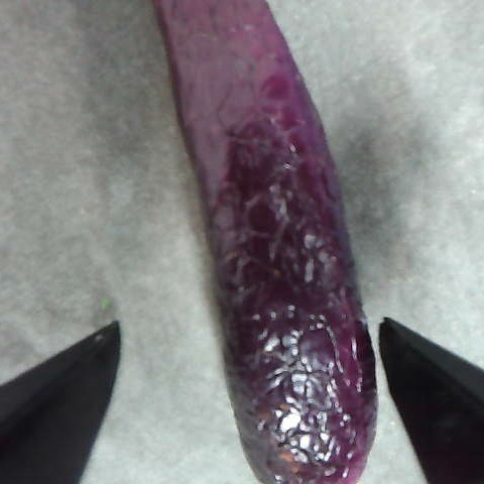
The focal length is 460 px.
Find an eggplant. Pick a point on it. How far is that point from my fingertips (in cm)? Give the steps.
Where the fingertips would meet: pixel (250, 335), depth ≈ 13.3 cm
Eggplant: pixel (278, 273), depth ≈ 10.7 cm
Ahead = object depth − fingertip depth = 10.7 − 13.3 = -2.6 cm
Right of the fingertips ≈ 0.7 cm
Down from the fingertips ≈ -2.0 cm
Total distance = √(ahead² + right² + down²) = √((-2.6)² + 0.7² + (-2.0)²) = 3.4 cm
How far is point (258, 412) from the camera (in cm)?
10.8
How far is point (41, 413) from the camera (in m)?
0.080
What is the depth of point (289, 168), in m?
0.105
